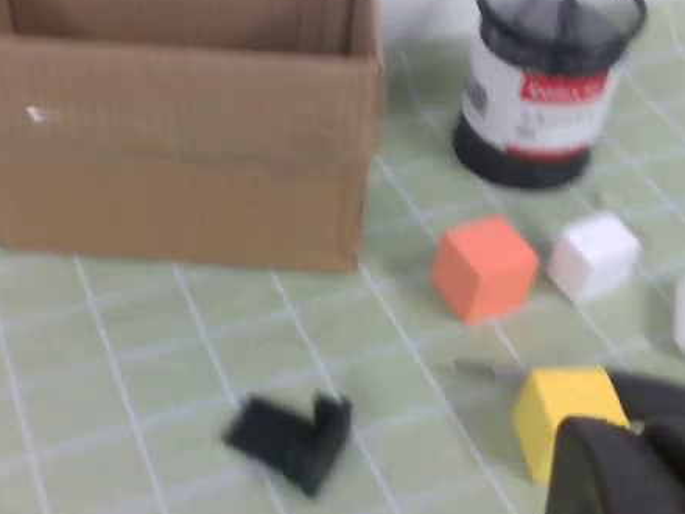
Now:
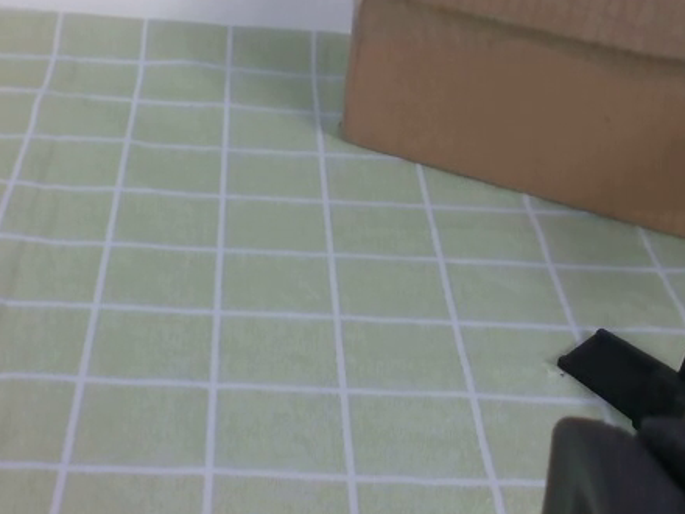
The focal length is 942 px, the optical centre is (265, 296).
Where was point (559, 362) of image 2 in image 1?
[224, 436]
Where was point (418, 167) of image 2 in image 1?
[76, 260]
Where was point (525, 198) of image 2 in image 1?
[175, 268]
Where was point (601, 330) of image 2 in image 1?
[251, 395]
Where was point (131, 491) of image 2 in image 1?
out of view
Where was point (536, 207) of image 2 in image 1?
[185, 276]
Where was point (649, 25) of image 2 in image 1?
[220, 135]
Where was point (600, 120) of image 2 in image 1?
[210, 202]
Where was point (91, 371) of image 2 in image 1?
out of view
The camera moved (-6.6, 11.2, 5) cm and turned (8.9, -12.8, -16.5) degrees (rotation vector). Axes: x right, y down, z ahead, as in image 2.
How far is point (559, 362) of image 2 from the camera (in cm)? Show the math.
In image 1: (224, 436)
Lens distortion: small
With the camera's turn undone = (224, 436) rotated by (-8.9, 12.8, 16.5) degrees = (374, 604)
Disparity in y = 604 − 362 = 242 px
Pixels from centre = 604 − 296 = 308 px
Depth = (focal length × move down − pixels from centre × move ahead) / disparity = (942 × 11.2 − 308 × 5) / 242 = (10550.4 − 1540) / 242 = 9010.4 / 242 = 37.2 cm
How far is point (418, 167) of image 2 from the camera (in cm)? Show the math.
In image 1: (76, 260)
Lens distortion: small
With the camera's turn undone = (76, 260) rotated by (-8.9, 12.8, 16.5) degrees = (283, 383)
Disparity in y = 383 − 167 = 216 px
Pixels from centre = 383 − 296 = 87 px
Depth = (focal length × move down − pixels from centre × move ahead) / disparity = (942 × 11.2 − 87 × 5) / 216 = (10550.4 − 435) / 216 = 10115.4 / 216 = 46.8 cm
